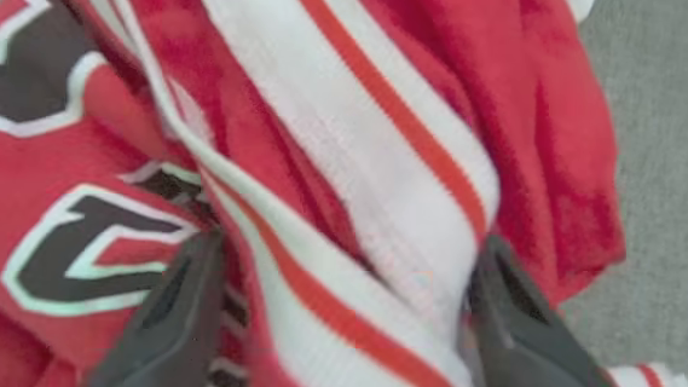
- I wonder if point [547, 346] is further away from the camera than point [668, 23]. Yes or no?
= no
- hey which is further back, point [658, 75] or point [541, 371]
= point [658, 75]
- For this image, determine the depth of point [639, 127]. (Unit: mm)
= 169
